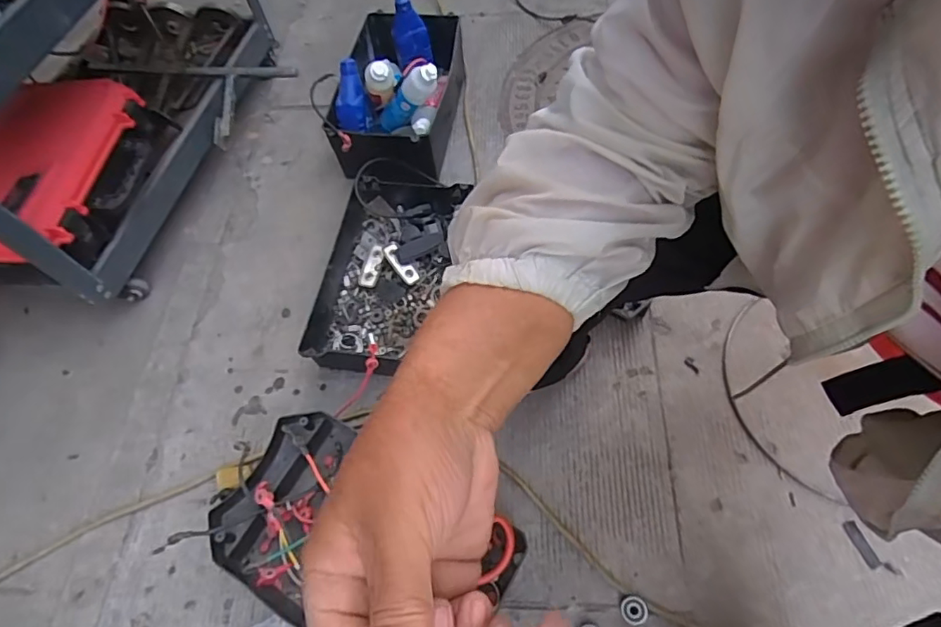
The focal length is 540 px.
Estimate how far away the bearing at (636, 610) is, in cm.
66.1
